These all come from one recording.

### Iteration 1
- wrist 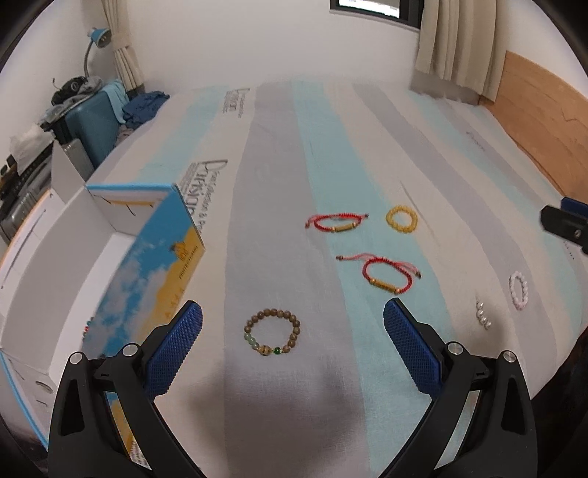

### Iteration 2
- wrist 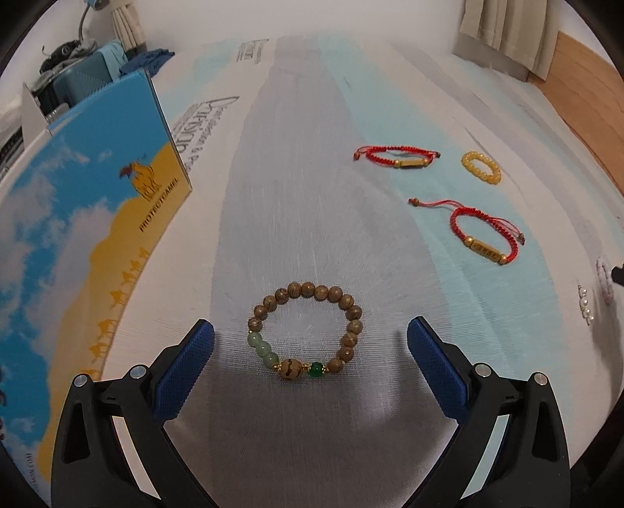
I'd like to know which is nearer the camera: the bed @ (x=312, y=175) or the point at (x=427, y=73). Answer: the bed @ (x=312, y=175)
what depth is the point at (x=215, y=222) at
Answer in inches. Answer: approximately 7 inches
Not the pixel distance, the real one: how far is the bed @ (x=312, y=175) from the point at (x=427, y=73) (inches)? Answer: approximately 26 inches
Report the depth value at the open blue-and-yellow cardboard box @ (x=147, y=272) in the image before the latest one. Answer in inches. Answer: approximately 8 inches
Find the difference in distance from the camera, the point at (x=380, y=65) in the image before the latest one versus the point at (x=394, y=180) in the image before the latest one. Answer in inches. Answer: approximately 16 inches
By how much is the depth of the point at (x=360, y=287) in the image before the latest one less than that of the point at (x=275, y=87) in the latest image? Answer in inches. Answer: 3 inches
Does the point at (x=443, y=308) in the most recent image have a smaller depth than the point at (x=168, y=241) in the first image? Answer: yes
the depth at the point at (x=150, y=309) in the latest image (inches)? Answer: approximately 5 inches
